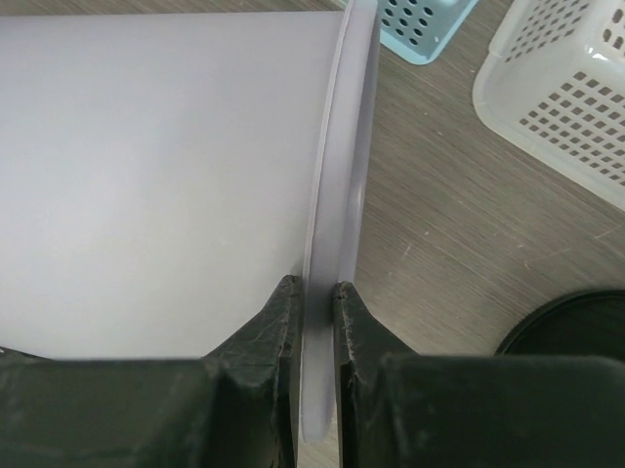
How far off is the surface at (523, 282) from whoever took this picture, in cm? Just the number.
37.6

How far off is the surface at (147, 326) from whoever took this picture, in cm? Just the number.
16.1

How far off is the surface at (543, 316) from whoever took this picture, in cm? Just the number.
36.6

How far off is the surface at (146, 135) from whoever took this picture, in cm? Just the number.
16.1

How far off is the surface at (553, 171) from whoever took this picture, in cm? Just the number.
37.6

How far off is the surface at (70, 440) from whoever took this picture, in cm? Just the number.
3.0

